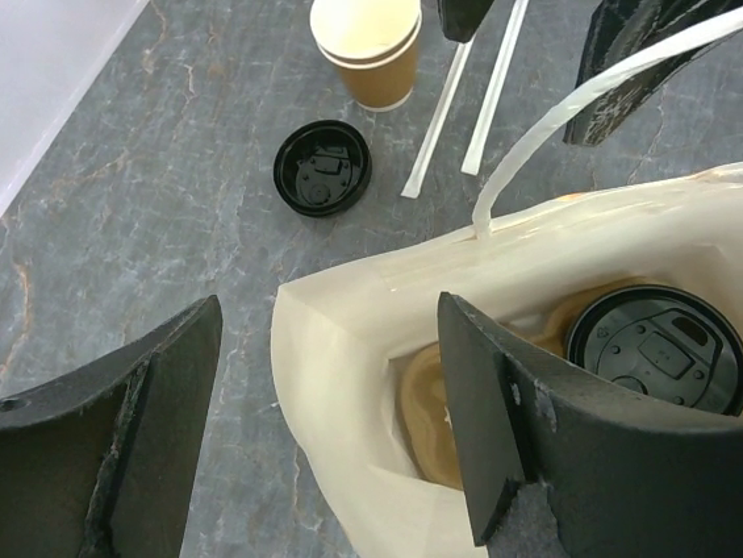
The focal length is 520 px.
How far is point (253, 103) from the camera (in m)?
0.536
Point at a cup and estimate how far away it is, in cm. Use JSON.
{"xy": [366, 21], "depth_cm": 40.6}
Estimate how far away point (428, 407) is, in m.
0.368
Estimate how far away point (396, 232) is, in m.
0.460
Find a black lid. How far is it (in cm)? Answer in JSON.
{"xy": [321, 166], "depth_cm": 47.9}
